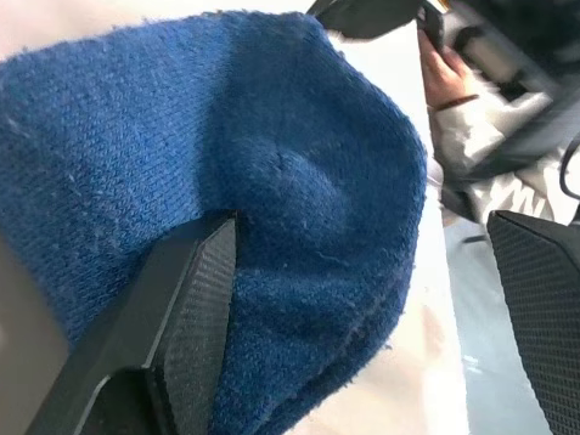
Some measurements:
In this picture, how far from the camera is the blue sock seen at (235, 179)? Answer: Roughly 4.0 inches from the viewpoint.
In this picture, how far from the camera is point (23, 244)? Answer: Roughly 3.1 inches from the viewpoint.
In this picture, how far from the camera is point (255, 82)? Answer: Roughly 4.5 inches from the viewpoint.
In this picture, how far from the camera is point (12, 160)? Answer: Roughly 3.0 inches from the viewpoint.
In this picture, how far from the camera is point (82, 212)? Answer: Roughly 3.0 inches from the viewpoint.
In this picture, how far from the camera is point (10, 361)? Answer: Roughly 3.0 inches from the viewpoint.
